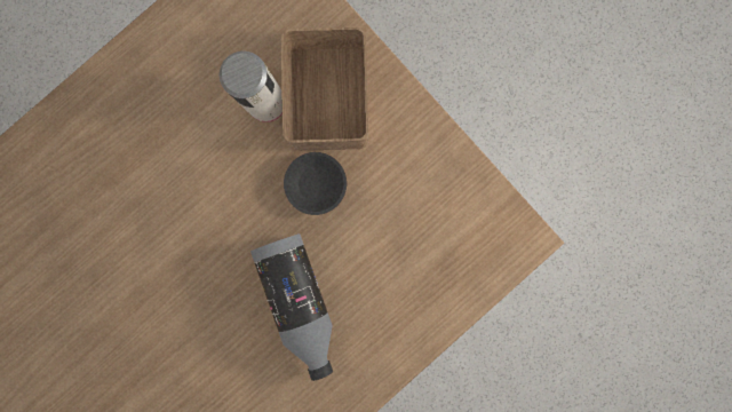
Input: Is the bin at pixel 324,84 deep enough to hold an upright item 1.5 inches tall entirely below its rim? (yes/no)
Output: yes
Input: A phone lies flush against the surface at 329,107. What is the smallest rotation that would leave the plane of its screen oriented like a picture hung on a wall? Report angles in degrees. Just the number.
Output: 90
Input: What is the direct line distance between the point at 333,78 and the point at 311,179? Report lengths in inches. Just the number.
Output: 5.6
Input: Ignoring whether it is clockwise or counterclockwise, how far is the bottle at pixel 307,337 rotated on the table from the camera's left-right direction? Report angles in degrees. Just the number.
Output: 70
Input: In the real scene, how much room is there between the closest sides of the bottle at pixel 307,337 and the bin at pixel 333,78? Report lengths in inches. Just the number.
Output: 4.5
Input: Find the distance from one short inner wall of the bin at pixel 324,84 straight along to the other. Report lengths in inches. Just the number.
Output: 5.4
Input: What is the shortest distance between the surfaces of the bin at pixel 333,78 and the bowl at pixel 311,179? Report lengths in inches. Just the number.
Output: 0.2
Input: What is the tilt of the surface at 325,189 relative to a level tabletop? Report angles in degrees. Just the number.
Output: 0
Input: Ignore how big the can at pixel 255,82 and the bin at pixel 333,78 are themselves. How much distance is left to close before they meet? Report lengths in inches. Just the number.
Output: 0.2
